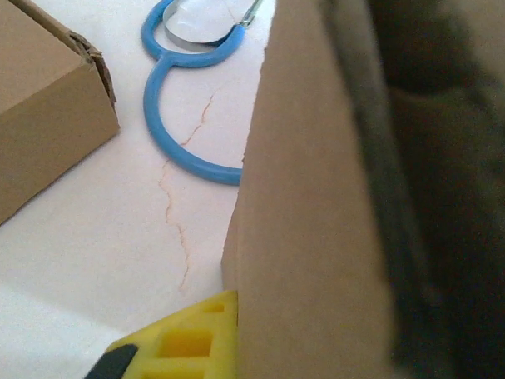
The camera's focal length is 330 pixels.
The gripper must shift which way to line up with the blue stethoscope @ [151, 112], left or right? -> Left, no doubt.
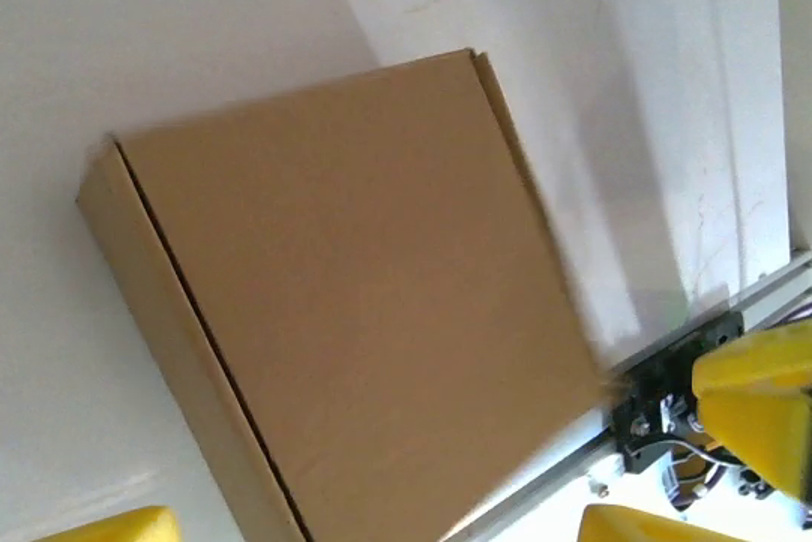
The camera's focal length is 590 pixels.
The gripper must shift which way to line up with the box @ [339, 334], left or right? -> Left, no doubt.
